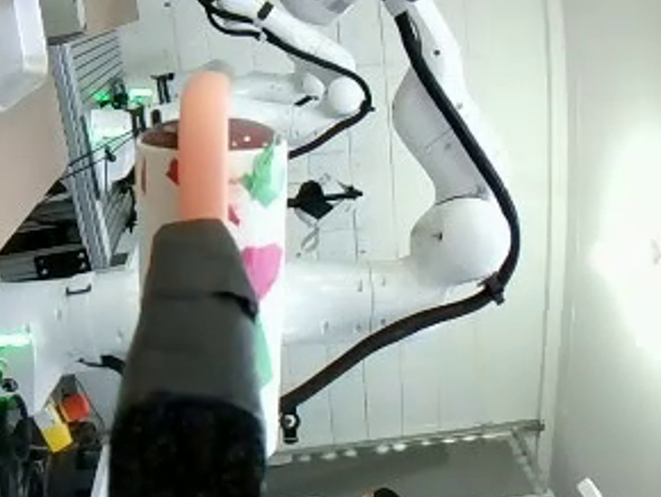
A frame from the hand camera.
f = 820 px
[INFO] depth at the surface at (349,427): 15.7 ft
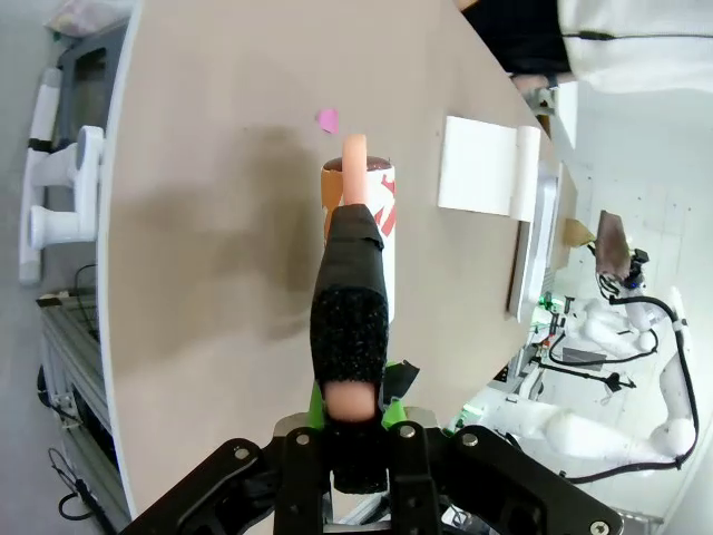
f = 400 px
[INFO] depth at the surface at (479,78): 1.6 ft
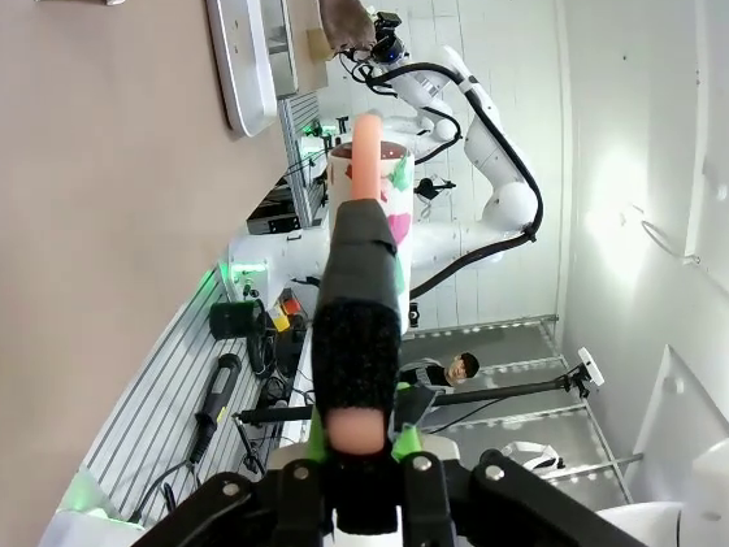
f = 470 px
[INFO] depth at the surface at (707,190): 6.5 ft
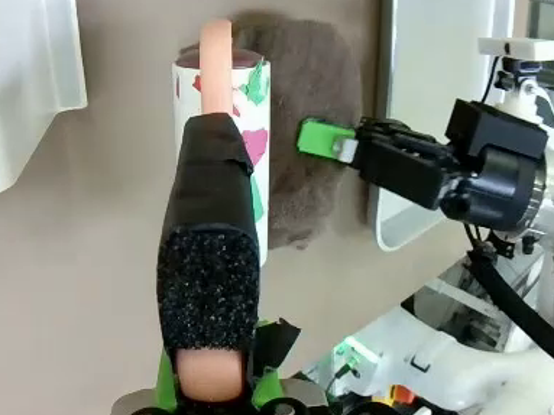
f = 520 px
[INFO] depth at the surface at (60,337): 1.1 ft
